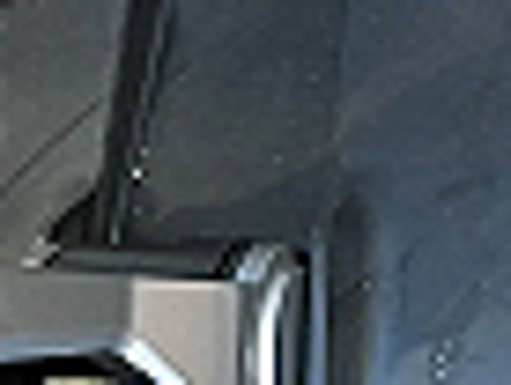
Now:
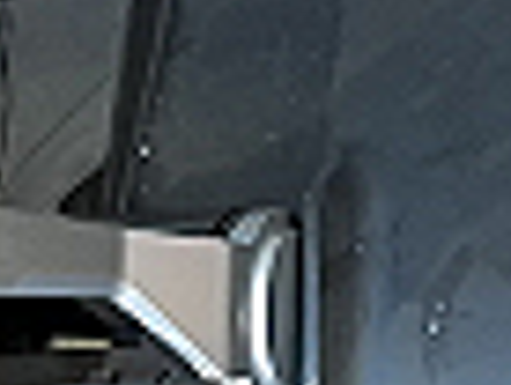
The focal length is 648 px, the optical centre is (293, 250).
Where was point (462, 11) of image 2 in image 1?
[473, 41]
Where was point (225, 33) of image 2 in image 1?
[224, 53]
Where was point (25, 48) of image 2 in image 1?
[14, 63]
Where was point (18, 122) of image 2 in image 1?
[5, 141]
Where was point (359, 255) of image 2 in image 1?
[366, 292]
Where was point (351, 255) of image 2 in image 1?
[358, 292]
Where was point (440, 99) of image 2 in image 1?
[450, 132]
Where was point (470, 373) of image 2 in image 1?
out of view
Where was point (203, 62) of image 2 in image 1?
[201, 83]
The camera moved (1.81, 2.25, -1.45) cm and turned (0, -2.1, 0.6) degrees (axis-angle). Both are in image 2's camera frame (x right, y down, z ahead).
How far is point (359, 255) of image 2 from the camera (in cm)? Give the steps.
Match in image 1: (366, 292)
Lens distortion: small
Corrected for the turn = (366, 292) rotated by (0, 2.1, -0.6) degrees = (391, 291)
Parallax in y = 291 − 255 = 36 px
Pixels from centre = 291 − 250 = 41 px
Depth = (focal length × move down − pixels from centre × move ahead) / parallax = (648 × 2.25 − 41 × (-1.45)) / 36 = (1458 − (-59.45)) / 36 = 1517.45 / 36 = 42.2 cm
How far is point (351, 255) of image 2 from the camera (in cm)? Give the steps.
Match in image 1: (358, 292)
Lens distortion: small
Corrected for the turn = (358, 292) rotated by (0, 2.1, -0.6) degrees = (383, 291)
Parallax in y = 291 − 255 = 36 px
Pixels from centre = 291 − 250 = 41 px
Depth = (focal length × move down − pixels from centre × move ahead) / parallax = (648 × 2.25 − 41 × (-1.45)) / 36 = (1458 − (-59.45)) / 36 = 1517.45 / 36 = 42.2 cm
